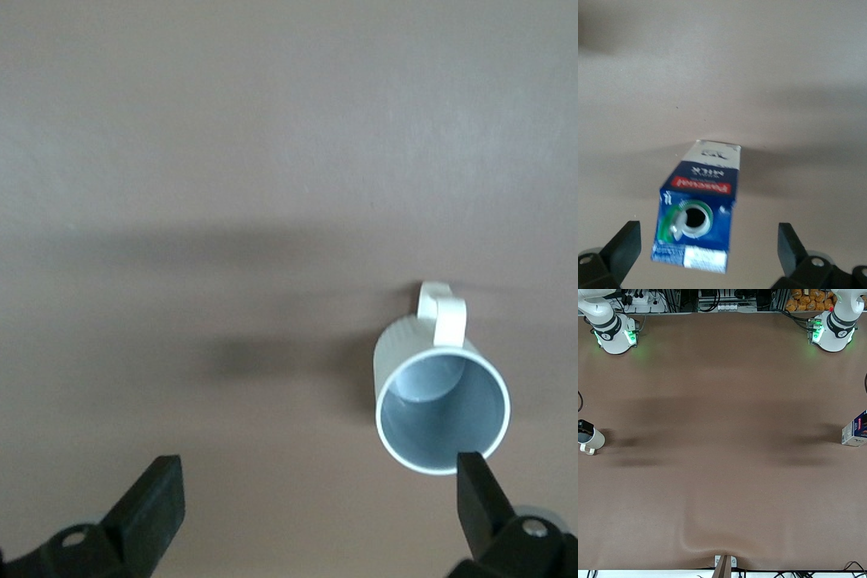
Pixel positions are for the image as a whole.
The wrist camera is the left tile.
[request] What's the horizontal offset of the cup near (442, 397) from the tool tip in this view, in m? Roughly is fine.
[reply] right by 0.08 metres
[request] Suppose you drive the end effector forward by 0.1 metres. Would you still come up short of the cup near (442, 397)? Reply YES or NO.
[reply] YES
